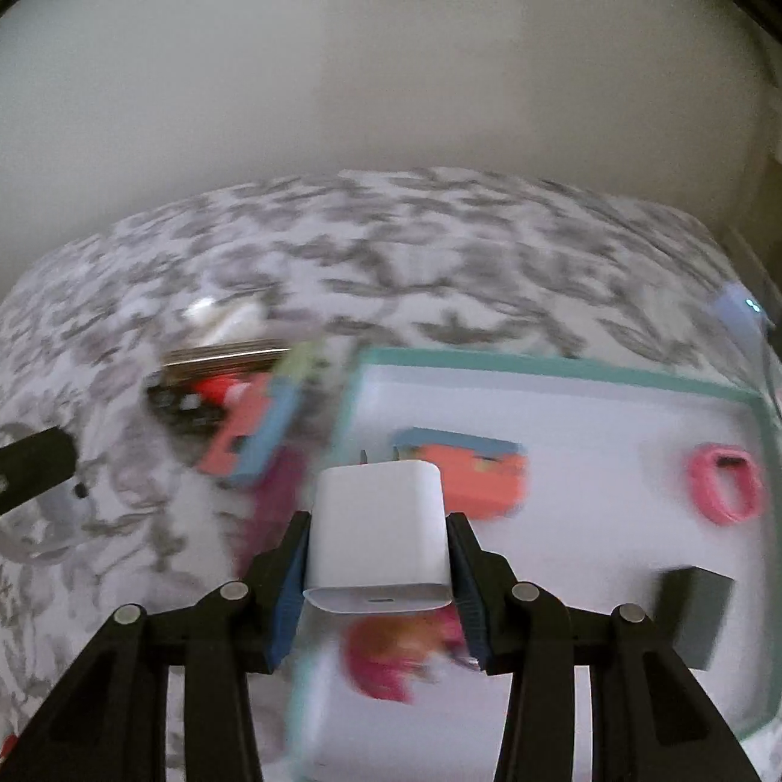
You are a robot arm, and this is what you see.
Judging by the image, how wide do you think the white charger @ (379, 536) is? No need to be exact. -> 4cm
